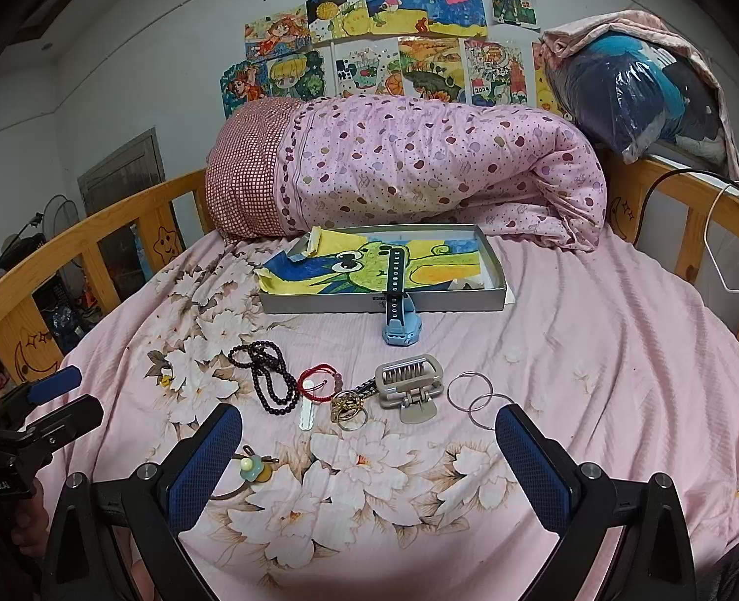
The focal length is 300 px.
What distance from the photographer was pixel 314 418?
0.267 meters

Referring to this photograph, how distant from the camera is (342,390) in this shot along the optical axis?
0.293 metres

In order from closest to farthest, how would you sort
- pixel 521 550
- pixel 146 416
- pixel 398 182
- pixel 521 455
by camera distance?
pixel 521 455 < pixel 521 550 < pixel 146 416 < pixel 398 182

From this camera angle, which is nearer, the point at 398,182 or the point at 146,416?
the point at 146,416

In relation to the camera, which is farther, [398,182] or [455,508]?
[398,182]

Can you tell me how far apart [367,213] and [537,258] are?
336mm

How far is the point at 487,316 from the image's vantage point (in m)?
0.366

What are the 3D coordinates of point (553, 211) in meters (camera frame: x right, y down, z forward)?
(0.368, -0.185, 0.510)

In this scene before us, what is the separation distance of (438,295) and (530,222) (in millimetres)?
309

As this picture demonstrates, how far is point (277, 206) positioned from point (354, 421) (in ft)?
1.659

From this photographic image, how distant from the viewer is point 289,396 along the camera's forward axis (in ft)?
0.945

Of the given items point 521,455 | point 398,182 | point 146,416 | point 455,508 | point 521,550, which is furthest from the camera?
point 398,182

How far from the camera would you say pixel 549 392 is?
242mm

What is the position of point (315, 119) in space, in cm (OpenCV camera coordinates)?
(-12.6, -42.9, 61.7)

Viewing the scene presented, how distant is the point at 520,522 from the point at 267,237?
753 mm

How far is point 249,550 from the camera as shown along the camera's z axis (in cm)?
15.0

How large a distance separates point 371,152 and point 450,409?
487 mm

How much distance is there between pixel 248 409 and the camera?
0.277 metres

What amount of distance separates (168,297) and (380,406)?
1.606ft

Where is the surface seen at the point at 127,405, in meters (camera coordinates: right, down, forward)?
(-0.309, 0.128, 0.277)

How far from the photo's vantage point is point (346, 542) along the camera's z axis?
0.525 feet

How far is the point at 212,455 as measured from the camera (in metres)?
0.078

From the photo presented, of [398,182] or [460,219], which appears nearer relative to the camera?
[398,182]
